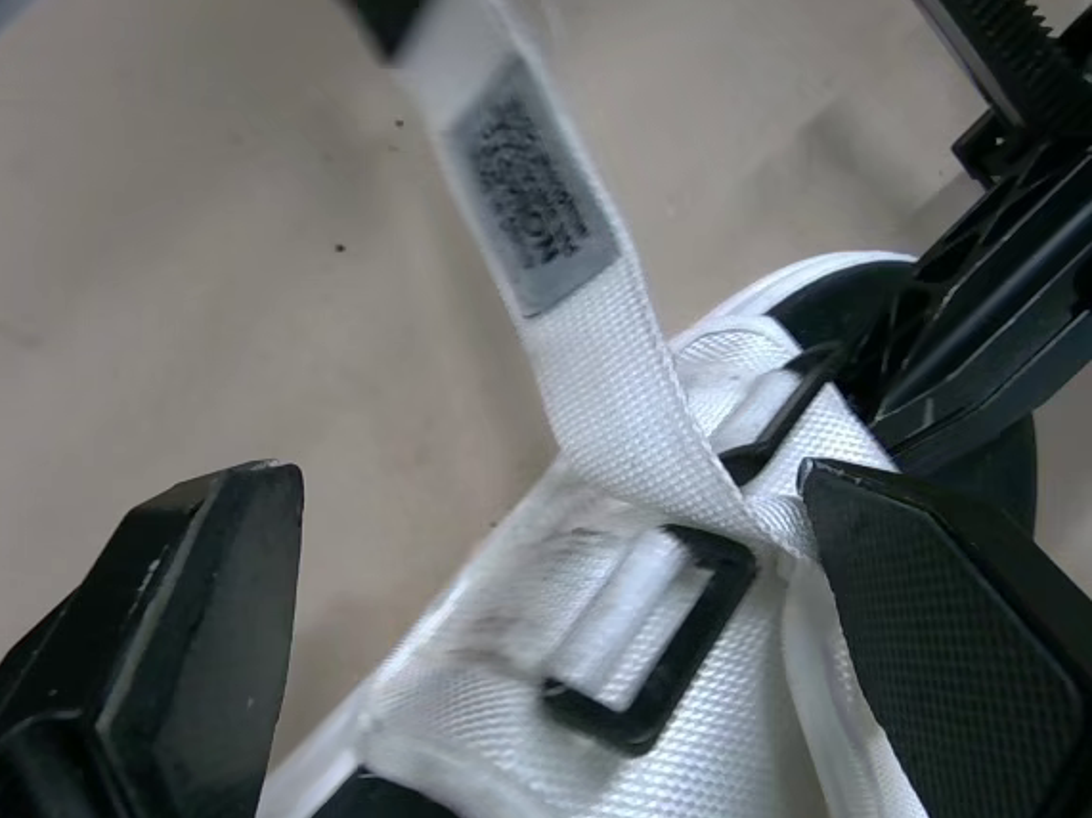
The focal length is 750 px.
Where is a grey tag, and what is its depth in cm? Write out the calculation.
Pixel: (546, 224)
Opposite edges: (482, 94), (575, 289)
Apparent span = √((575 - 482)² + (289 - 94)²) = 216 px
Real span ≈ 3.9 cm
Depth = focal length × real span / apparent span = 750 × 3.9 / 216 = 13.5 cm
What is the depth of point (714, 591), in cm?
10.3
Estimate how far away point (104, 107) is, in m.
0.14
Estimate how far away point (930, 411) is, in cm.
12.0
